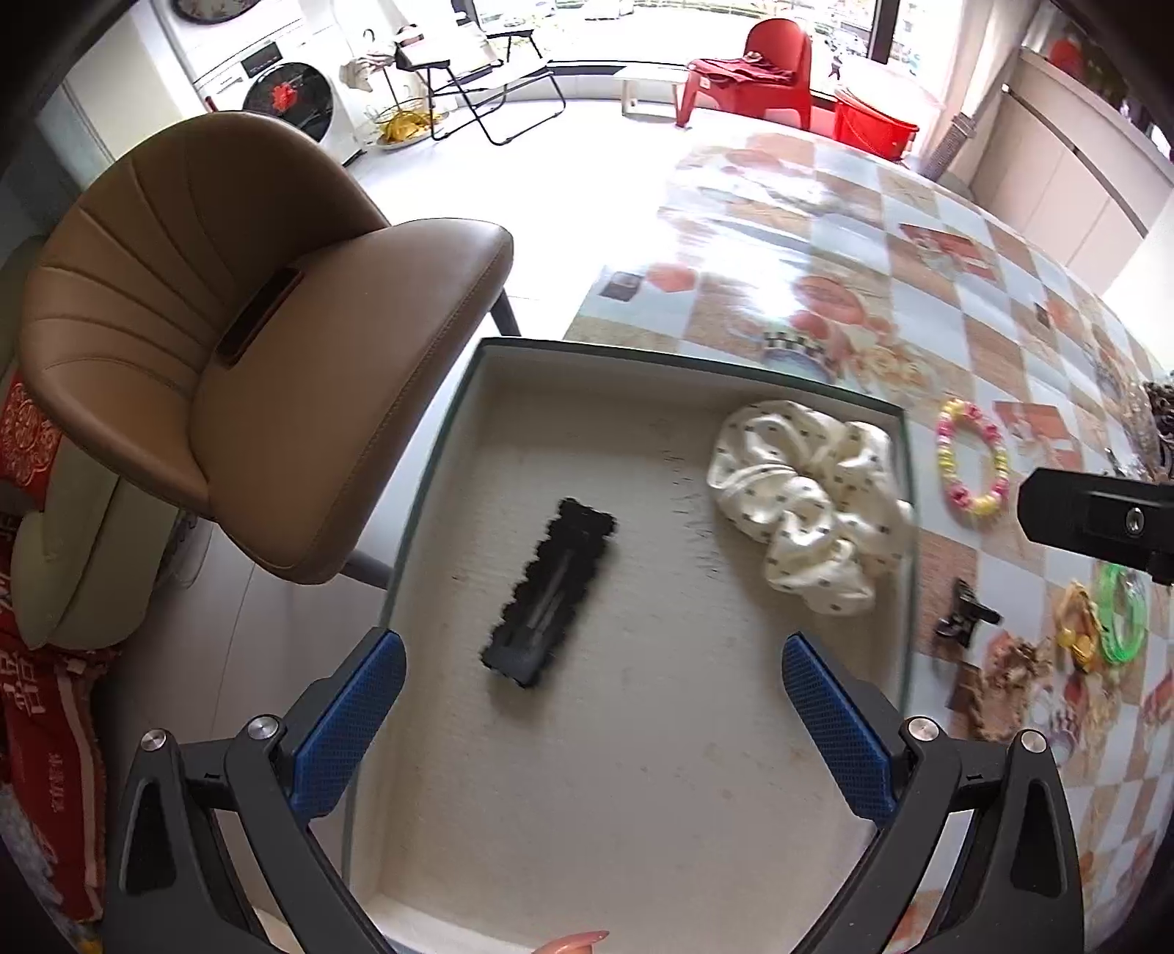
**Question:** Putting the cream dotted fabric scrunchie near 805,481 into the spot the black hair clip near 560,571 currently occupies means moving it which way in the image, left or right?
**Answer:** Left

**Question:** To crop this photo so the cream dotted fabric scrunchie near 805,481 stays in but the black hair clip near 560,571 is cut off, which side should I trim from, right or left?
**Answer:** Left

